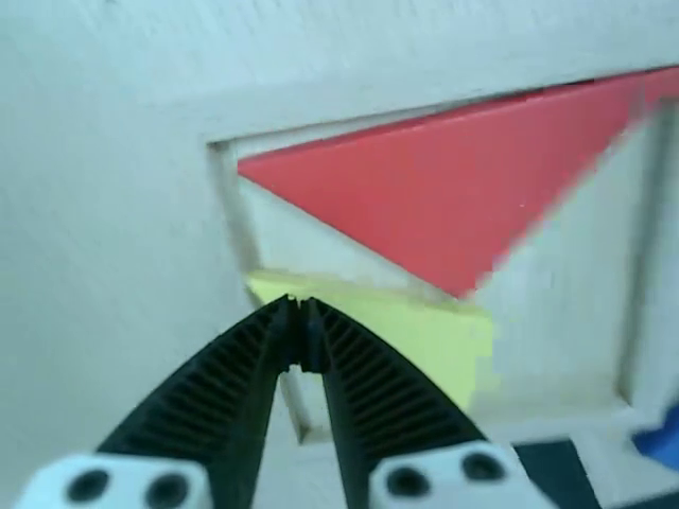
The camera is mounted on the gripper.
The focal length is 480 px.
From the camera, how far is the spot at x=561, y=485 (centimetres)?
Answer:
Maybe 17.5 centimetres.
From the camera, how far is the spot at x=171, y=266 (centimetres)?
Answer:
13.5 centimetres from the camera.
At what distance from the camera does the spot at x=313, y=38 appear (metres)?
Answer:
Somewhere near 0.109 metres.
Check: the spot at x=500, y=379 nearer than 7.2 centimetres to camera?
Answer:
no
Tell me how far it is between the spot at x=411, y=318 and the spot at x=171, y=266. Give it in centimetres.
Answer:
Around 6.9 centimetres, point to point.
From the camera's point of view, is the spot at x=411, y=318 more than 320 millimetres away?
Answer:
no
